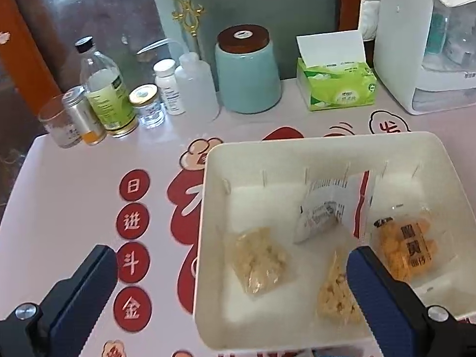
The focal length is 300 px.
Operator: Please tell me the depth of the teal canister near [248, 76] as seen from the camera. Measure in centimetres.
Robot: 47.2
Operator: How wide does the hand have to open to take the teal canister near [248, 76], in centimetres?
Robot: 10.0
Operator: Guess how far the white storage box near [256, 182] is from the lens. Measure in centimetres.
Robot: 42.3
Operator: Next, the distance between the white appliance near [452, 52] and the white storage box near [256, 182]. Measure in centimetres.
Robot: 40.4
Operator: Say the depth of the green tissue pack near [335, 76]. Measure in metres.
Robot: 0.472
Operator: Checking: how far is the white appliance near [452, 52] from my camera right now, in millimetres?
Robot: 378
